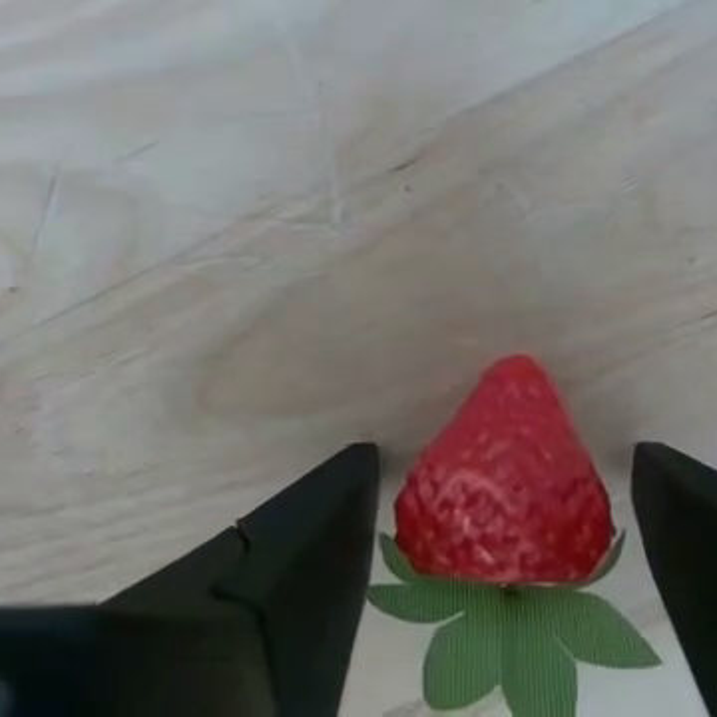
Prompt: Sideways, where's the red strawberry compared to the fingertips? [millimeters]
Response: left by 3 mm

